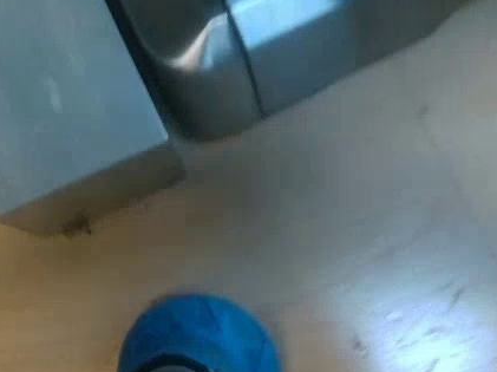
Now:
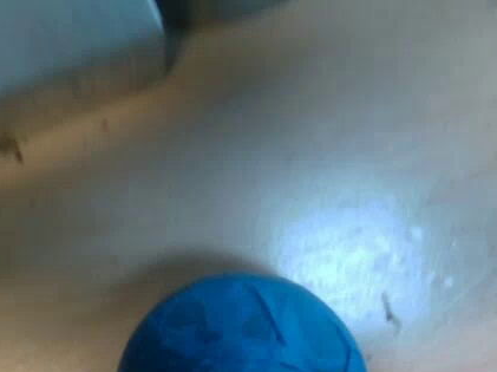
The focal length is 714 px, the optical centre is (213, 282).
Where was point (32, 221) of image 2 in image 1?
[96, 273]
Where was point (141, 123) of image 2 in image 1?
[171, 205]
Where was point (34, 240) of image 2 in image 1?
[97, 286]
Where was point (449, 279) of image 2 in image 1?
[397, 312]
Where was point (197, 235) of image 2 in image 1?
[210, 282]
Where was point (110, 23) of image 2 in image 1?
[137, 141]
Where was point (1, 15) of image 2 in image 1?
[74, 140]
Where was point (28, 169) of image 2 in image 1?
[95, 238]
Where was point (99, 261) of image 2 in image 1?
[141, 301]
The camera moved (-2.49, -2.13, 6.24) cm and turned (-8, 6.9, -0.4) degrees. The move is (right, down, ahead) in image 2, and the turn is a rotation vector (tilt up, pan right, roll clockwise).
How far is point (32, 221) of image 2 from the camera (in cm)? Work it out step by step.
Match in image 1: (96, 273)
Lens distortion: small
With the camera's turn undone = (96, 273) rotated by (8, -6.9, 0.4) degrees = (4, 170)
Shift in y = 170 − 221 = -51 px
Pixels from centre = 170 − 282 = -112 px
Depth = (focal length × move down − pixels from centre × move ahead) ÷ shift = (714 × (-2.13) − (-112) × 6.24) ÷ (-51) = (-1520.82 − (-698.88)) ÷ (-51) = -821.94 ÷ (-51) = 16.1 cm
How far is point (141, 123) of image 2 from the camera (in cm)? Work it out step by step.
Match in image 1: (171, 205)
Lens distortion: small
With the camera's turn undone = (171, 205) rotated by (8, -6.9, 0.4) degrees = (82, 99)
Shift in x = 82 − 141 = -59 px
Pixels from centre = 82 − 213 = -131 px
Depth = (focal length × move right − pixels from centre × move ahead) ÷ shift = (714 × (-2.49) − (-131) × 6.24) ÷ (-59) = (-1777.86 − (-817.44)) ÷ (-59) = -960.42 ÷ (-59) = 16.3 cm
